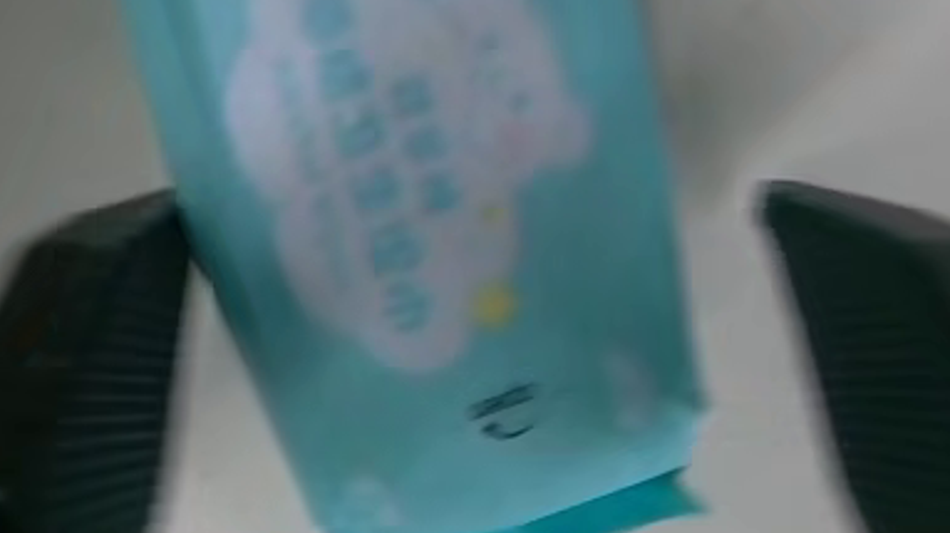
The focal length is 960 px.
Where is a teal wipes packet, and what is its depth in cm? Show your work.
Position in the image: (403, 172)
Edge pixels: (164, 157), (641, 20)
Apparent span = sqrt((641 - 164)^2 + (157 - 20)^2) = 496 px
Physical span ≈ 4.4 cm
Depth = focal length * physical span / apparent span = 960 * 4.4 / 496 = 8.5 cm
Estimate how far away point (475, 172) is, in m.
0.083
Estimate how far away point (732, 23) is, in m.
0.110
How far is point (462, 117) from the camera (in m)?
0.082
